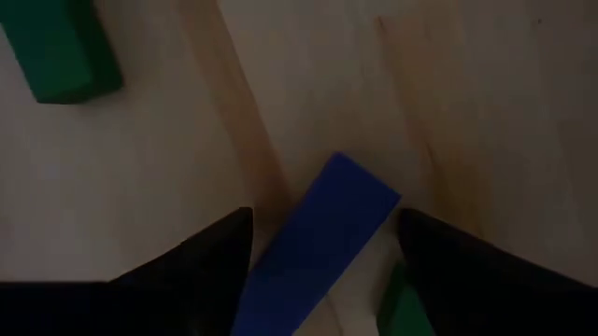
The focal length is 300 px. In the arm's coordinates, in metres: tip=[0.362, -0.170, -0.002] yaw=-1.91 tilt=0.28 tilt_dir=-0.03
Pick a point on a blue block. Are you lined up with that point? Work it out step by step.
Blue block: pixel (313, 247)
Where the gripper would land: (329, 223)
Gap right in the picture ≈ -0.005 m
Gap up in the picture ≈ -0.004 m
Picture right, in the arm's axes = (cos(yaw), sin(yaw)) = (cos(-1.91), sin(-1.91)) = (-0.333, -0.943)
Picture up, in the arm's axes = (-sin(yaw), cos(yaw)) = (0.943, -0.333)
Move = gap right · picture right + gap up · picture up = -0.005 · (-0.333, -0.943) + (-0.004) · (0.943, -0.333) = (-0.002, 0.006) m
Target = tip + move = (0.362, -0.170) + (-0.002, 0.006) = (0.360, -0.164) m
Length of the move = √((-0.002)² + 0.006²) = 0.006 m
Lined up (within 0.02 m)? 0.006 < 0.02, so yes
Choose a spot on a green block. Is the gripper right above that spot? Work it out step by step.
Green block: pixel (61, 56)
Where the gripper would land: (329, 223)
Gap right in the picture ≈ -0.085 m
Gap up in the picture ≈ 0.058 m
Picture right, in the arm's axes = (cos(yaw), sin(yaw)) = (cos(-1.91), sin(-1.91)) = (-0.333, -0.943)
Picture up, in the arm's axes = (-sin(yaw), cos(yaw)) = (0.943, -0.333)
Move = gap right · picture right + gap up · picture up = -0.085 · (-0.333, -0.943) + 0.058 · (0.943, -0.333) = (0.083, 0.061) m
Target = tip + move = (0.362, -0.170) + (0.083, 0.061) = (0.445, -0.109) m
Length of the move = √(0.083² + 0.061²) = 0.103 m
Lined up (within 0.02 m)? 0.103 ≥ 0.02, so no
